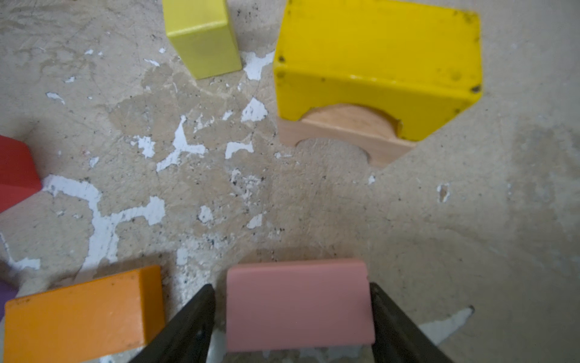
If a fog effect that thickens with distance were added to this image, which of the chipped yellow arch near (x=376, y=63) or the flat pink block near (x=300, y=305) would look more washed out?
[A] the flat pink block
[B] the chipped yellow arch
A
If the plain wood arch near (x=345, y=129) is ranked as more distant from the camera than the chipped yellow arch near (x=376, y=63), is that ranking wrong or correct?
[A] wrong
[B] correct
B
